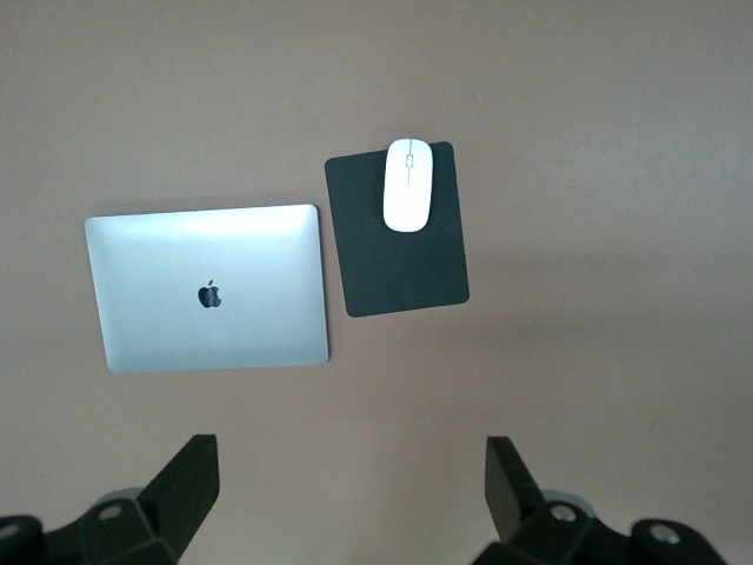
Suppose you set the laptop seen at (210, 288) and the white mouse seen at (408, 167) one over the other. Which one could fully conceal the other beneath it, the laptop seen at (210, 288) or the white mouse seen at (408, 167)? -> The laptop
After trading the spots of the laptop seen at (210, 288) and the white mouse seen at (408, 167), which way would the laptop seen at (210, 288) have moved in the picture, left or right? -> Right
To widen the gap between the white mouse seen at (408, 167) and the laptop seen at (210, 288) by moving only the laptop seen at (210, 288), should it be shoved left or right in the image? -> Left
